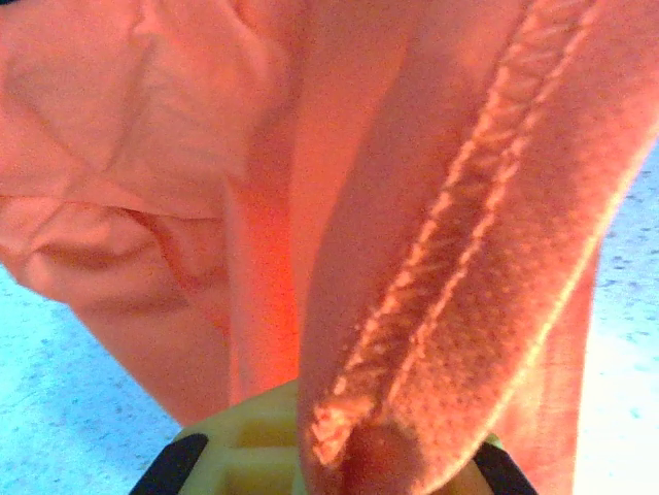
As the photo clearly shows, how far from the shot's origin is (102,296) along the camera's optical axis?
258 millimetres

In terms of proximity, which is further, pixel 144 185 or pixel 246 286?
pixel 144 185

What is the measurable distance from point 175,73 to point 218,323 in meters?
0.16

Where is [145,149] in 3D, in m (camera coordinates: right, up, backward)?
(-0.113, 0.060, -0.246)

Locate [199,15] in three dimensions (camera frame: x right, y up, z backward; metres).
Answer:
(-0.083, 0.147, -0.253)

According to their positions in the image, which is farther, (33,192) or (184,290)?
(33,192)

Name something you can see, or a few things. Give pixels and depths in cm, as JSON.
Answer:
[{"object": "shirt", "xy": [155, 155], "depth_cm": 24.4}]

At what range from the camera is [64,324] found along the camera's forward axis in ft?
0.93

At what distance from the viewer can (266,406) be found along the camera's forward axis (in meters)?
0.07

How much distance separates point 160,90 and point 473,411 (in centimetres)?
26.1

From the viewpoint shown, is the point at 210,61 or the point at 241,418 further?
the point at 210,61

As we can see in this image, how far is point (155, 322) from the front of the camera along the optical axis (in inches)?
9.70

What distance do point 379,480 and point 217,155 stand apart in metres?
0.21

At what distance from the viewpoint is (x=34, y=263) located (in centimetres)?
27.6

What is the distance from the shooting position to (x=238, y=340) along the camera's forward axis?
0.660 feet

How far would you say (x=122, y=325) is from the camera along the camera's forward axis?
25.4 cm

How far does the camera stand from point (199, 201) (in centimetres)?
23.7

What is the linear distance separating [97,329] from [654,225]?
313 millimetres
